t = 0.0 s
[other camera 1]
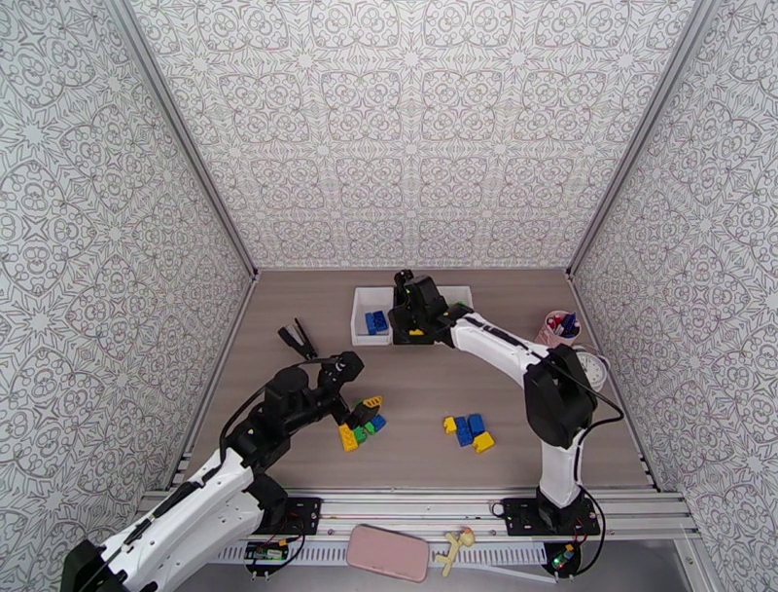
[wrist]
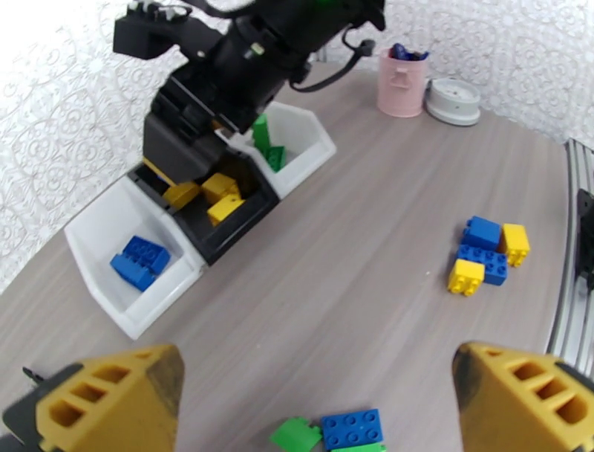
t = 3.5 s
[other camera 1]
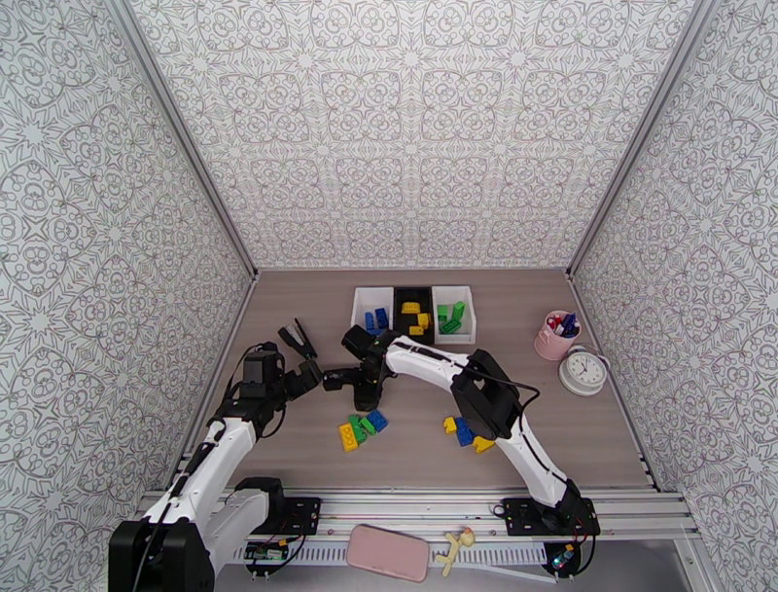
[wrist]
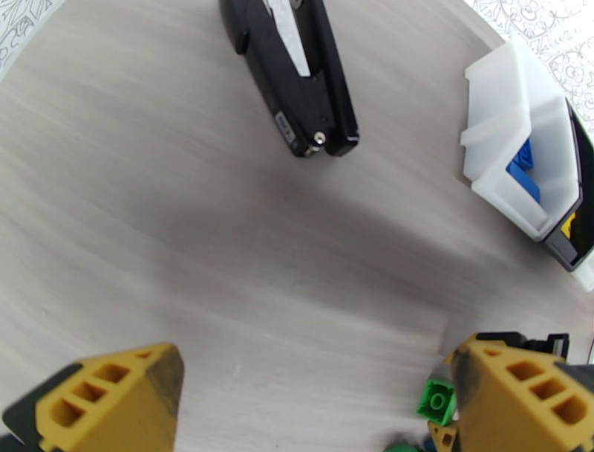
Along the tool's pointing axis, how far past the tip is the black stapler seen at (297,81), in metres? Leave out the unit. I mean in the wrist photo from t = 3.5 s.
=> 0.126
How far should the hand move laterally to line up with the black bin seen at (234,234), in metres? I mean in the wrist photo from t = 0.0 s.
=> left: 0.087
